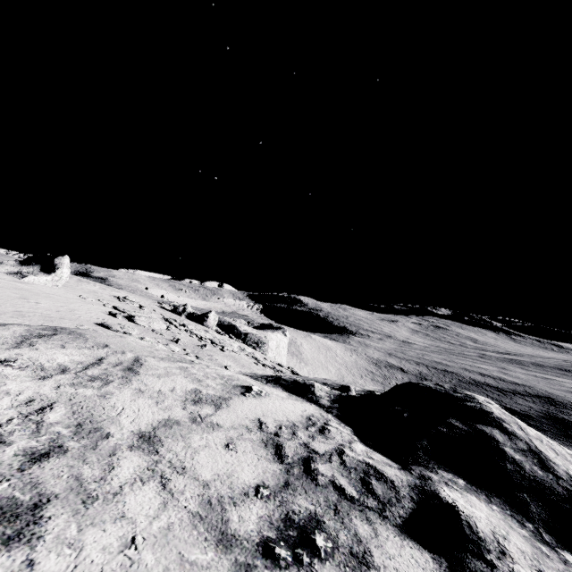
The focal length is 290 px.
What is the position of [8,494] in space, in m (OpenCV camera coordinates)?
(-3.19, 2.40, 3.29)

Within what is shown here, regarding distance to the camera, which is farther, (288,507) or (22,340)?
(22,340)

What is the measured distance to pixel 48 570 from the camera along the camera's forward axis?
106 inches

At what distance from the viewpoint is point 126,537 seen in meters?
3.24

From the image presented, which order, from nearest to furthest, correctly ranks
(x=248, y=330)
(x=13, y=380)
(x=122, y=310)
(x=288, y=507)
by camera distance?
(x=288, y=507) → (x=13, y=380) → (x=122, y=310) → (x=248, y=330)

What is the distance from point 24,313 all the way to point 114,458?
1133 cm

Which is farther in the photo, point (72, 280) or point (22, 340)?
point (72, 280)

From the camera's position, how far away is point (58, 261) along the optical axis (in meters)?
20.3

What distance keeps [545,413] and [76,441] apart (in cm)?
10759

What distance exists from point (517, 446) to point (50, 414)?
1025 centimetres

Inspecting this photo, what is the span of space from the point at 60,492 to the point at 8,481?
596mm

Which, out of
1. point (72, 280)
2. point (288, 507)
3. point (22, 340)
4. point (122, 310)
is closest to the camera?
point (288, 507)

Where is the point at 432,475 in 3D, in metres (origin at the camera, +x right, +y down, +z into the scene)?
(3.02, 3.93, 5.92)

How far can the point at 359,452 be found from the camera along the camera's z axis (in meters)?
6.24

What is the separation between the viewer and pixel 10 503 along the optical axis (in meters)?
3.20

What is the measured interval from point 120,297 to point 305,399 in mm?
26302

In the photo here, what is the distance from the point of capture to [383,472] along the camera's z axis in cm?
568

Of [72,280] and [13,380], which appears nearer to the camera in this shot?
[13,380]

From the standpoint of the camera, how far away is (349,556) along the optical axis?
12.8ft

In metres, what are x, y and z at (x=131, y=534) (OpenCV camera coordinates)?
(-1.77, 2.86, 3.29)

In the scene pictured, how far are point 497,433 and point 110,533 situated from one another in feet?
28.3

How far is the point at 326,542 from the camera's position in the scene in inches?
156

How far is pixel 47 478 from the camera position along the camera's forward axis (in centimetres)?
365
